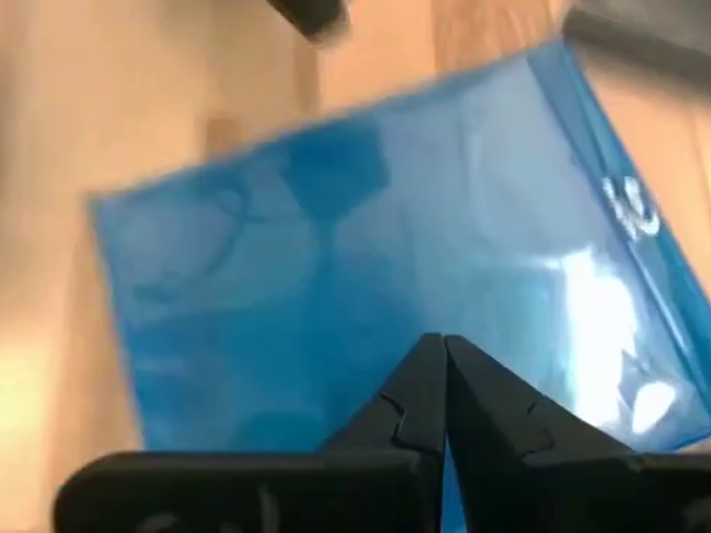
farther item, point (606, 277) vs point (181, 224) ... point (181, 224)
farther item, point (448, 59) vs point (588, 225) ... point (448, 59)
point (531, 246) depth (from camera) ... 15.3 cm
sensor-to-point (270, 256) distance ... 16.4 cm
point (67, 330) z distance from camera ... 16.7 cm
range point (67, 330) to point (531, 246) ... 15.5 cm
